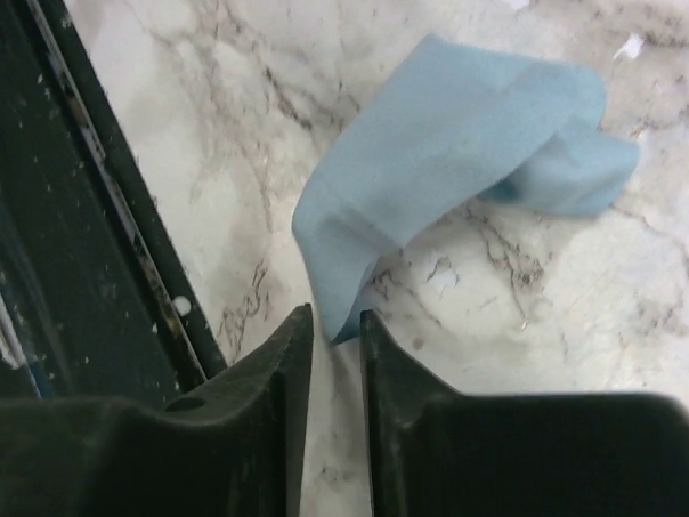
Who is nearer to the camera, the spot at pixel (461,233) or the spot at pixel (173,69)? Answer: The spot at pixel (461,233)
how far behind the spot at pixel (666,326), depth-wise, is the spot at pixel (16,301) (m)? Answer: 0.062 m
whether the spot at pixel (55,7) is farther from the viewer than the spot at pixel (439,213)
(yes/no) Answer: Yes
Estimate how far from the lens the spot at pixel (49,175) is. Answer in m. Answer: 0.197 m
